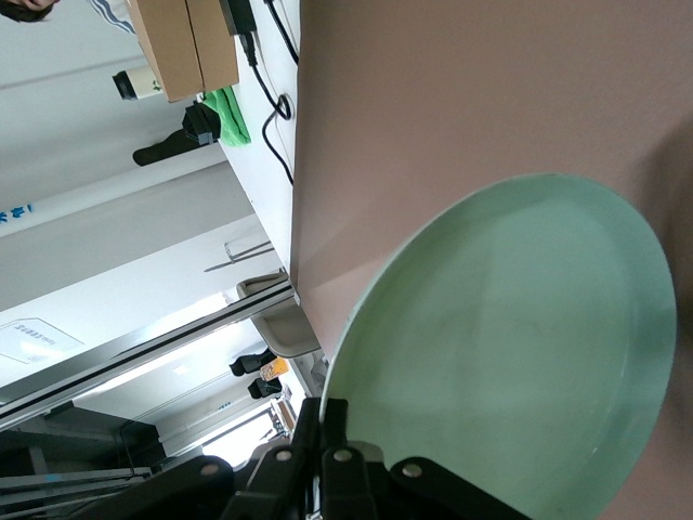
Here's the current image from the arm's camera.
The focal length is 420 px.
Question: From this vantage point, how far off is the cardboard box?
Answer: 26.4 inches

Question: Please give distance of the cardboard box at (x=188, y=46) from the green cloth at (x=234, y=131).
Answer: 8.3 inches

